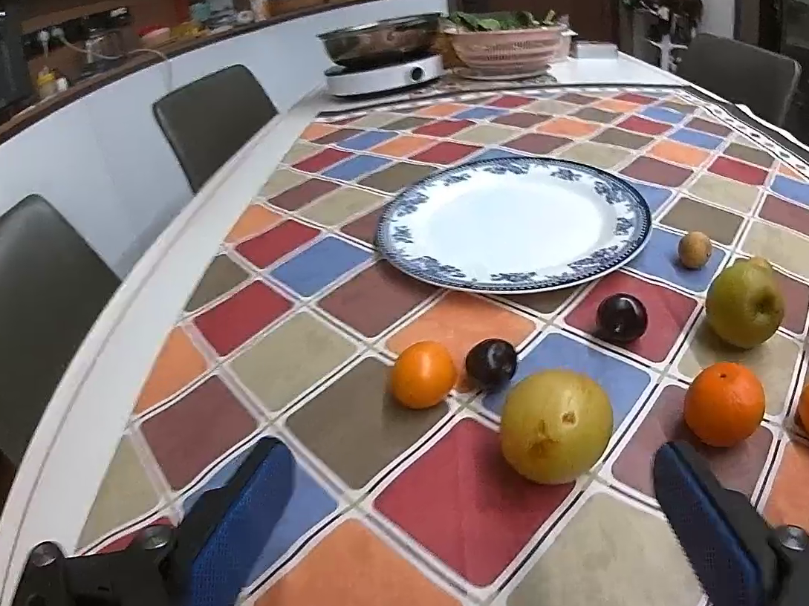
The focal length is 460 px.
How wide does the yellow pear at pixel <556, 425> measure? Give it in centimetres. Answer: ~4.6 centimetres
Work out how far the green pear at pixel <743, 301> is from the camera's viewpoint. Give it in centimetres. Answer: ~21.8 centimetres
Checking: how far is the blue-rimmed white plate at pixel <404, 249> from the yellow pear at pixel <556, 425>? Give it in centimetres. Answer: ~20.7 centimetres
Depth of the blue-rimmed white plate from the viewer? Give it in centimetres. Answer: ~33.3 centimetres
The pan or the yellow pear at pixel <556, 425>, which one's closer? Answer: The yellow pear
